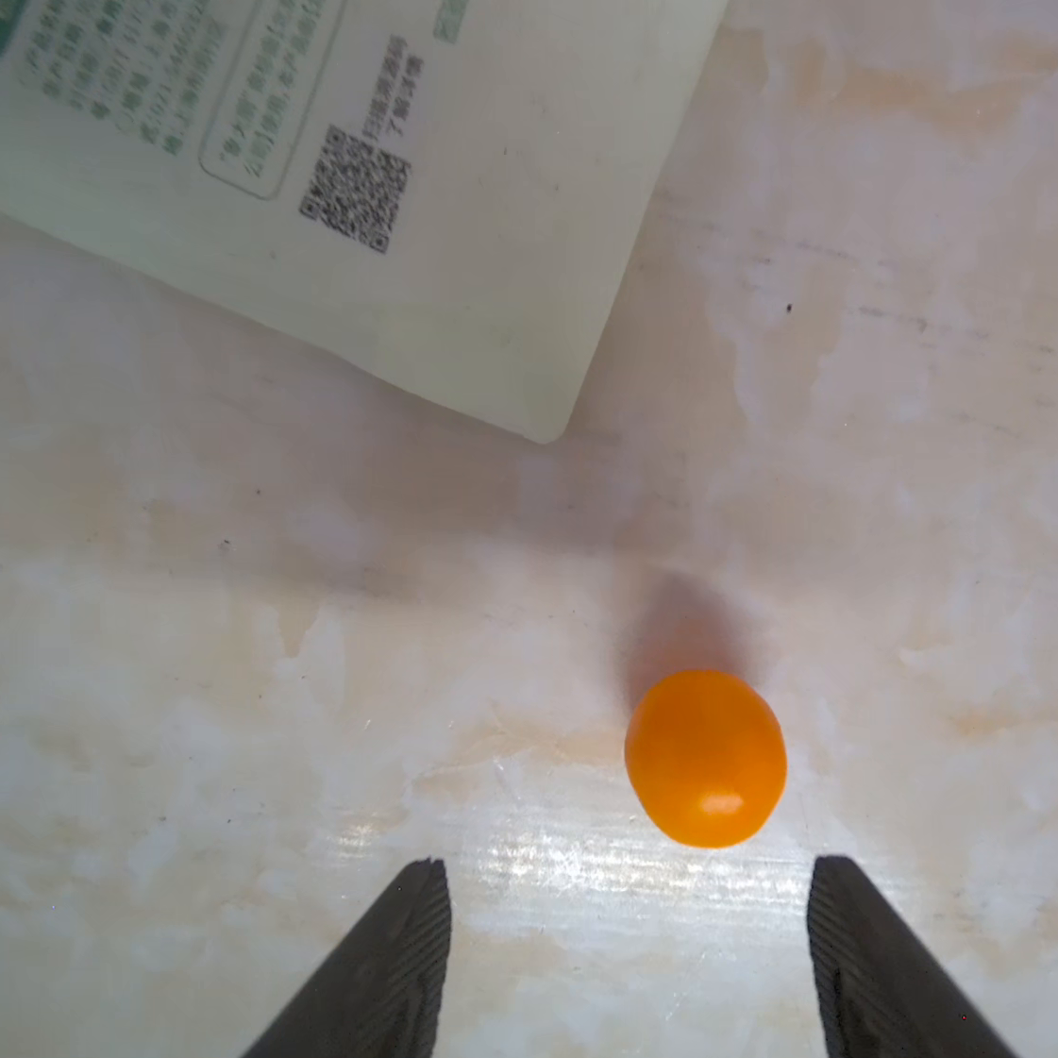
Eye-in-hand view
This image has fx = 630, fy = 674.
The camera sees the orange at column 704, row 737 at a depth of 4.7 in.
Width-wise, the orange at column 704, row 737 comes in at 1.2 in.
